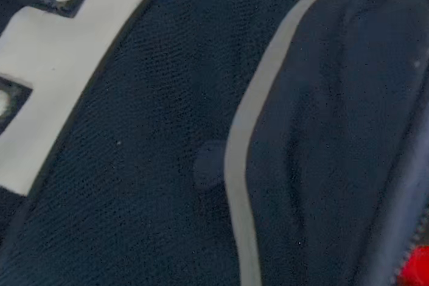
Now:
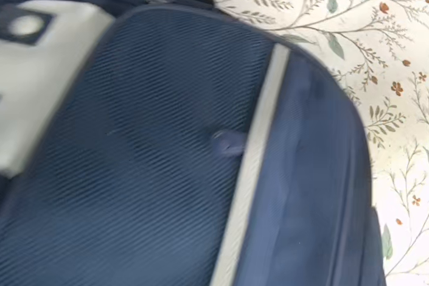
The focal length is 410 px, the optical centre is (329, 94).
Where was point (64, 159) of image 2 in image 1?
[101, 171]
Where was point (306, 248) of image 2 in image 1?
out of view
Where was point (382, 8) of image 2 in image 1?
out of view
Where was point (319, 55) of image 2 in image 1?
out of view
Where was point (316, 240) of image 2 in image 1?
out of view
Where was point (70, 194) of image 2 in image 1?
[111, 216]
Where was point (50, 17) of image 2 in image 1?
out of view
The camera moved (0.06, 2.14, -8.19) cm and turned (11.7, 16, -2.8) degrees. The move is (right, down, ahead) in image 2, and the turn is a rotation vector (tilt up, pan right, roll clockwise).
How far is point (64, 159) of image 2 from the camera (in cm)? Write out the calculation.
Same point in image 1: (101, 171)
Lens distortion: small, but non-square pixels can throw off triangulation
Depth ≈ 20.3 cm
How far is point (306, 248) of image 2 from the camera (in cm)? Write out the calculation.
Same point in image 1: out of view, so can't triangulate
Depth ≈ 22.8 cm
